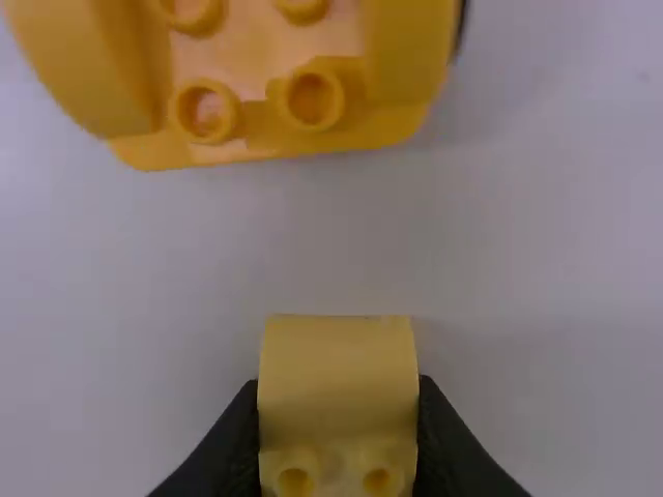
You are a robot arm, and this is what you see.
For pixel (39,238) versus pixel (249,148), the deeper object is pixel (39,238).
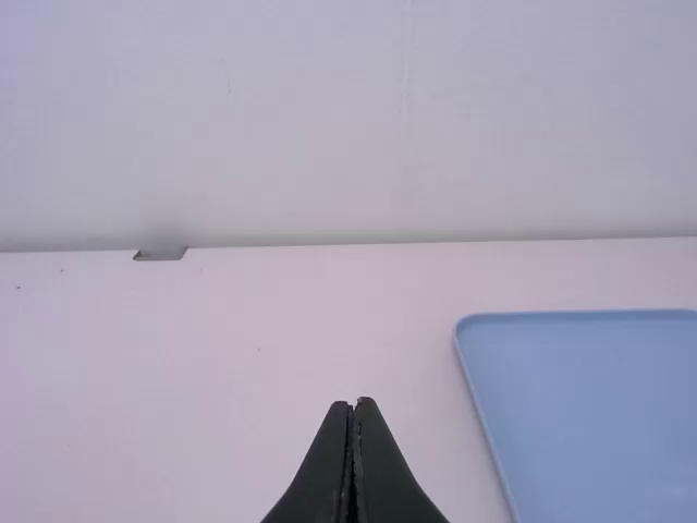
For pixel (640,97) versus pixel (191,490), the deeper object is pixel (640,97).
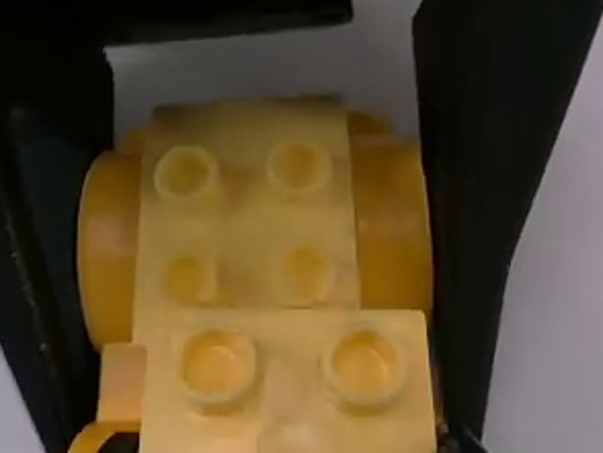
For pixel (74,427) versus pixel (470,76), the deeper object is pixel (74,427).
